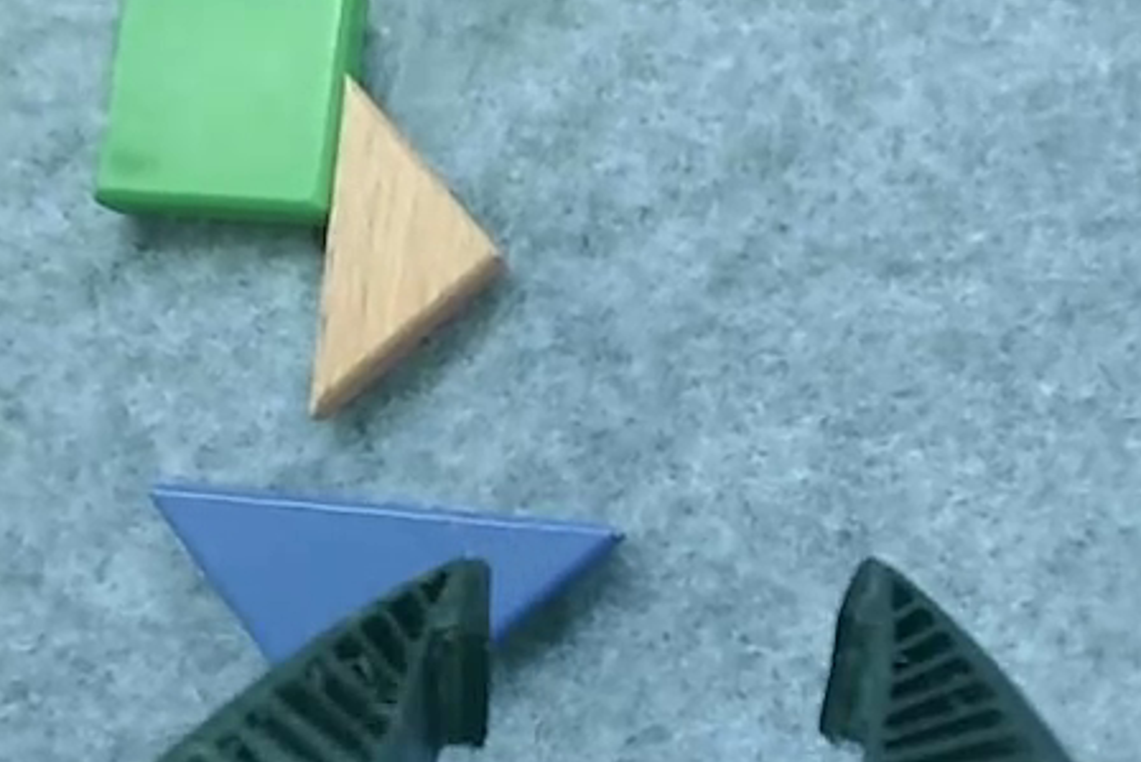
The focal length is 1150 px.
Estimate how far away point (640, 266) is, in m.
0.16
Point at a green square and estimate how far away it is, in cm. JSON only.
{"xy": [230, 100], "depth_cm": 16.4}
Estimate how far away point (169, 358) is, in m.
0.17
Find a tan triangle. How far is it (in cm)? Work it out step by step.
Location: (390, 263)
Opposite edges: (327, 246), (499, 265)
Size in the image = sqrt((499 - 327)**2 + (265 - 246)**2) = 173 px
Physical size ~ 2.4 cm
Distance from the camera = focal length * physical size / size in the image = 1150 * 2.4 / 173 = 16.0 cm
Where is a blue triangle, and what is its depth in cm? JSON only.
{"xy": [365, 554], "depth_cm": 15.4}
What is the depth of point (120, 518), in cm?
16.9
